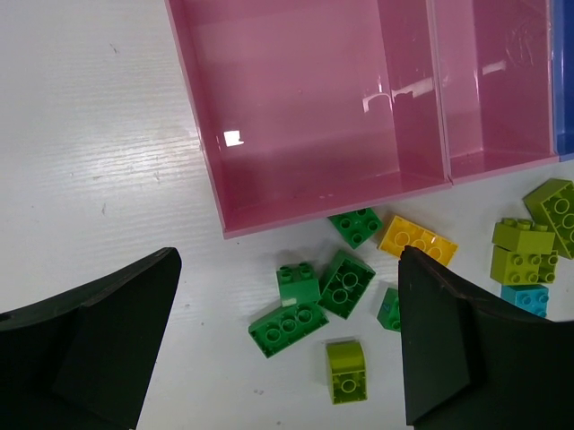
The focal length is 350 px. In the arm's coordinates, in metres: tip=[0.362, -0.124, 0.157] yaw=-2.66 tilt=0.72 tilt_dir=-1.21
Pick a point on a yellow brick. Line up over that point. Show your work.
Yellow brick: pixel (404, 233)
Going straight down, the gripper lands at: (265, 227)
Offset right in the image ~ 0.116 m
Offset up in the image ~ -0.016 m
Image right, in the arm's axes = (cos(yaw), sin(yaw)) = (cos(-2.66), sin(-2.66)) = (-0.886, -0.463)
Image up, in the arm's axes = (-sin(yaw), cos(yaw)) = (0.463, -0.886)
Move = offset right * image right + offset up * image up = 0.116 * (-0.886, -0.463) + (-0.016) * (0.463, -0.886) = (-0.110, -0.040) m
Goal = tip + move = (0.362, -0.124) + (-0.110, -0.040) = (0.252, -0.164) m
Length of the move = sqrt((-0.110)**2 + (-0.040)**2) = 0.117 m
Already lined up (within 0.02 m)? 0.117 >= 0.02, so no
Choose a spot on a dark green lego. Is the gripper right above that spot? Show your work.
Dark green lego: pixel (355, 226)
Going straight down, the gripper lands at: (265, 227)
Offset right in the image ~ 0.075 m
Offset up in the image ~ -0.011 m
Image right, in the arm's axes = (cos(yaw), sin(yaw)) = (cos(-2.66), sin(-2.66)) = (-0.886, -0.463)
Image up, in the arm's axes = (-sin(yaw), cos(yaw)) = (0.463, -0.886)
Move = offset right * image right + offset up * image up = 0.075 * (-0.886, -0.463) + (-0.011) * (0.463, -0.886) = (-0.072, -0.025) m
Goal = tip + move = (0.362, -0.124) + (-0.072, -0.025) = (0.290, -0.149) m
Length of the move = sqrt((-0.072)**2 + (-0.025)**2) = 0.076 m
Lined up (within 0.02 m)? 0.076 >= 0.02, so no
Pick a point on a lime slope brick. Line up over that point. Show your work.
Lime slope brick: pixel (347, 367)
Going straight down, the gripper lands at: (265, 227)
Offset right in the image ~ 0.074 m
Offset up in the image ~ -0.136 m
Image right, in the arm's axes = (cos(yaw), sin(yaw)) = (cos(-2.66), sin(-2.66)) = (-0.886, -0.463)
Image up, in the arm's axes = (-sin(yaw), cos(yaw)) = (0.463, -0.886)
Move = offset right * image right + offset up * image up = 0.074 * (-0.886, -0.463) + (-0.136) * (0.463, -0.886) = (-0.129, 0.086) m
Goal = tip + move = (0.362, -0.124) + (-0.129, 0.086) = (0.233, -0.038) m
Length of the move = sqrt((-0.129)**2 + 0.086**2) = 0.155 m
Already lined up (within 0.02 m)? 0.155 >= 0.02, so no
